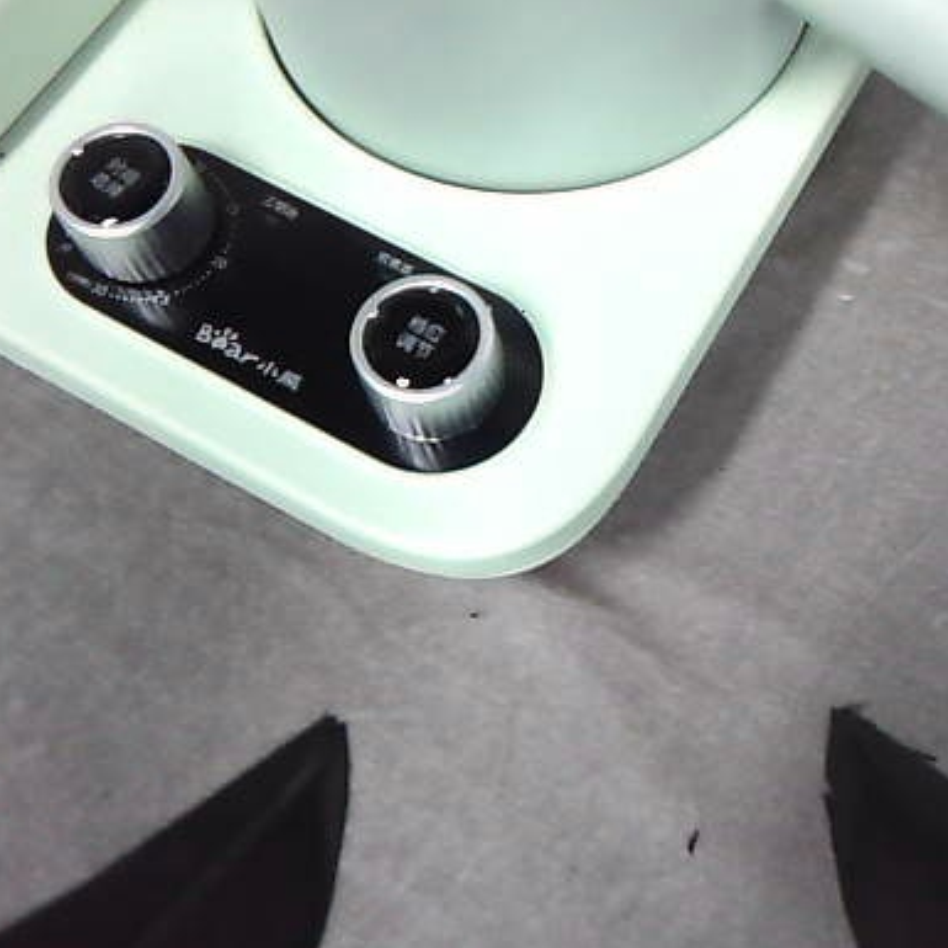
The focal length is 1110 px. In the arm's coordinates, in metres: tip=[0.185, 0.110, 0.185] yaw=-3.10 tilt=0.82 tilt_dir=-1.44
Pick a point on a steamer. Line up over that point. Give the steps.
Steamer: pixel (513, 43)
Going straight down, the gripper lands at: (640, 894)
Gap right in the image ≈ -0.020 m
Gap up in the image ≈ 0.159 m
Image right, in the arm's axes = (cos(yaw), sin(yaw)) = (cos(-3.10), sin(-3.10)) = (-0.999, -0.042)
Image up, in the arm's axes = (-sin(yaw), cos(yaw)) = (0.042, -0.999)
Move = gap right × image right + gap up × image up = -0.020 × (-0.999, -0.042) + 0.159 × (0.042, -0.999) = (0.027, -0.158) m
New position = tip + move = (0.185, 0.110) + (0.027, -0.158) = (0.212, -0.048) m
Distance to move = √(0.027² + (-0.158)²) = 0.160 m
Lined up to begin with (within 0.02 m)? 0.160 ≥ 0.02, so no
